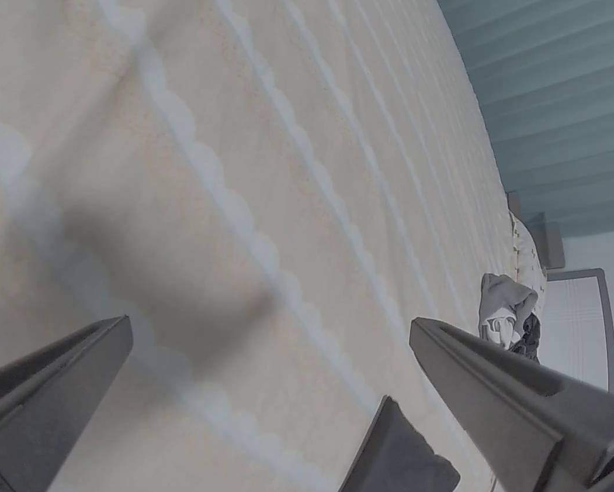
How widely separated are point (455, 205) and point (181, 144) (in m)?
0.488

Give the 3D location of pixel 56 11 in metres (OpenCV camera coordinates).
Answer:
(-0.106, -0.095, 0.077)

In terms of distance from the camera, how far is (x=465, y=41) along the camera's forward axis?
1130 mm

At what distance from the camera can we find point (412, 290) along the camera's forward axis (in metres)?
0.327

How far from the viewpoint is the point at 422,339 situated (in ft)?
0.309

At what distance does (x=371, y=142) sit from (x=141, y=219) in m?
0.223

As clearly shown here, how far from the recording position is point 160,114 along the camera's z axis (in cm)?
12.0

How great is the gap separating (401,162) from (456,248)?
22.9 cm

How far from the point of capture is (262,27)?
0.170m

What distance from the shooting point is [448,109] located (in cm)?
57.1

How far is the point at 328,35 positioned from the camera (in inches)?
9.14

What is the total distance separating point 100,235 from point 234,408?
110mm

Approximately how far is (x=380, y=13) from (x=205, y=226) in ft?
1.330

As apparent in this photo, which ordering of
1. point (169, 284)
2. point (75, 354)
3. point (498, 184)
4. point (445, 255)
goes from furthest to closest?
point (498, 184) > point (445, 255) > point (169, 284) > point (75, 354)

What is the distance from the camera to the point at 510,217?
131.5 cm

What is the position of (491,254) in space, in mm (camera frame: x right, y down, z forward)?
(486, 38, 761)

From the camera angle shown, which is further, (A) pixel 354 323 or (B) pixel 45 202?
(A) pixel 354 323

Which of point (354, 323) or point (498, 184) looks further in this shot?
point (498, 184)

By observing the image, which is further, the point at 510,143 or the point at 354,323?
the point at 510,143

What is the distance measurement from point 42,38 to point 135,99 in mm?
50

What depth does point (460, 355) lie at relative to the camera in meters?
0.076

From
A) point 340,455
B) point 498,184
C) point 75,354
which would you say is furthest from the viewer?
point 498,184

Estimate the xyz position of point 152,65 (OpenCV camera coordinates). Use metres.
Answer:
(-0.072, -0.083, 0.114)
